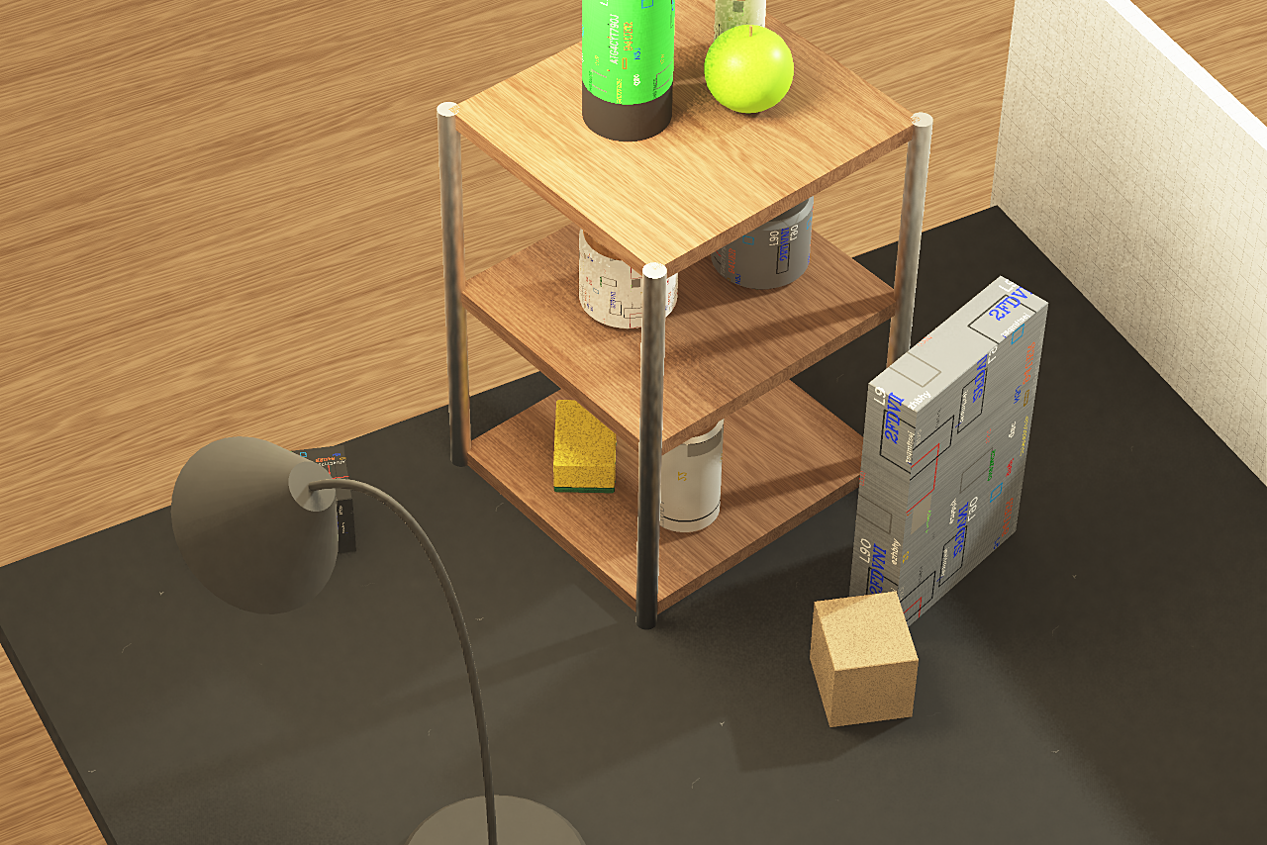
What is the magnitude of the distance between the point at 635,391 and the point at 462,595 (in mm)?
269

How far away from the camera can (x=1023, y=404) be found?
272.2 cm

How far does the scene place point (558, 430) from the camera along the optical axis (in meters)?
2.87

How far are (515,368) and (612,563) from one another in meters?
1.36

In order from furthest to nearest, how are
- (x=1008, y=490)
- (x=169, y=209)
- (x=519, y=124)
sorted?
(x=169, y=209), (x=1008, y=490), (x=519, y=124)

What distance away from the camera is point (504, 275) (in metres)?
2.77

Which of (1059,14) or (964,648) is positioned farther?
(1059,14)

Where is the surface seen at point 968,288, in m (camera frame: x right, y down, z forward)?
(0.333, -0.133, 3.093)

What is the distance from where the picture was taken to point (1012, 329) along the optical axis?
2.63 m

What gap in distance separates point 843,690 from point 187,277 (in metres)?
1.83

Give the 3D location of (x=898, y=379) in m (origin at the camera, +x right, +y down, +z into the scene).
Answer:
(0.220, -0.036, 2.585)

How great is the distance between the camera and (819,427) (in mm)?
2925

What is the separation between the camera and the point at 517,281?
276.6 cm

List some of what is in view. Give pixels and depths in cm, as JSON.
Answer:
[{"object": "box", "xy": [947, 449], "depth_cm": 264.4}]

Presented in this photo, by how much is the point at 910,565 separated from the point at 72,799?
1306 millimetres

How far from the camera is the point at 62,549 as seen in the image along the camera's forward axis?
2824mm

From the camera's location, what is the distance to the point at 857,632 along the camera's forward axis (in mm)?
2664

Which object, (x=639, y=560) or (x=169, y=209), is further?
(x=169, y=209)
